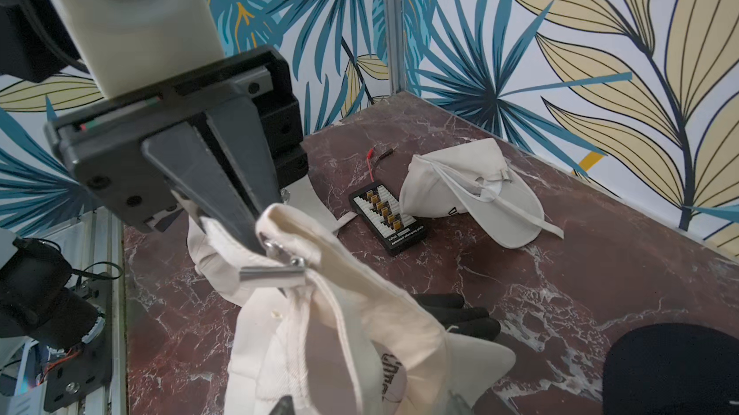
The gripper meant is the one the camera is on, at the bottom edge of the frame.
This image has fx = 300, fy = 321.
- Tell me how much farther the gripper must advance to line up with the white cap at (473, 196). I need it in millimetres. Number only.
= 331
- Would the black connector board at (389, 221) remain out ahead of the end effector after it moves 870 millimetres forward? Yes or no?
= No.
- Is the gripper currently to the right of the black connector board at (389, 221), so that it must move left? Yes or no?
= No.
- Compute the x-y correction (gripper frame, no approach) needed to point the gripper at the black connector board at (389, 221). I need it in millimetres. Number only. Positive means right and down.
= (30, 96)
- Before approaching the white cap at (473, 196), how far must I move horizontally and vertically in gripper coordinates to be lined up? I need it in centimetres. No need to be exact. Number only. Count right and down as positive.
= (14, 4)
